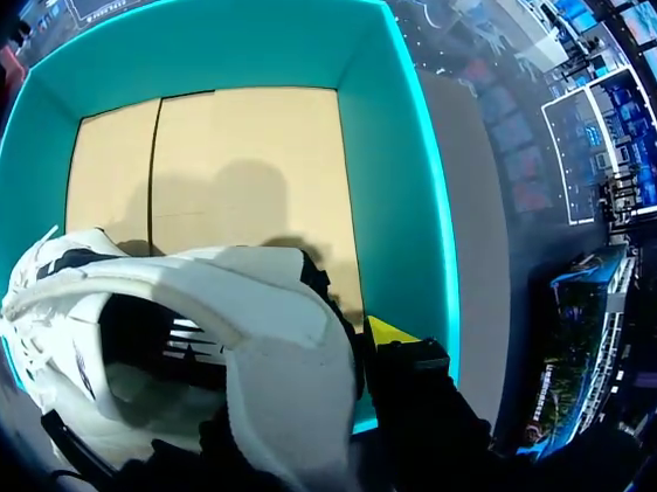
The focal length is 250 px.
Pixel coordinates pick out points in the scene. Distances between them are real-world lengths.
Length of the straight line joining the point at (461, 52) and the point at (445, 335)?
roughly 55 cm

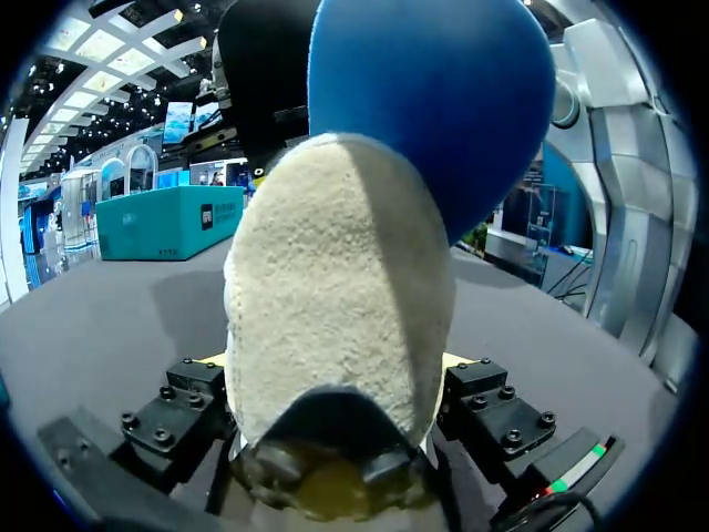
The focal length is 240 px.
Length of the straight line joining the point at (198, 174) and the point at (166, 296)?
roughly 562 cm

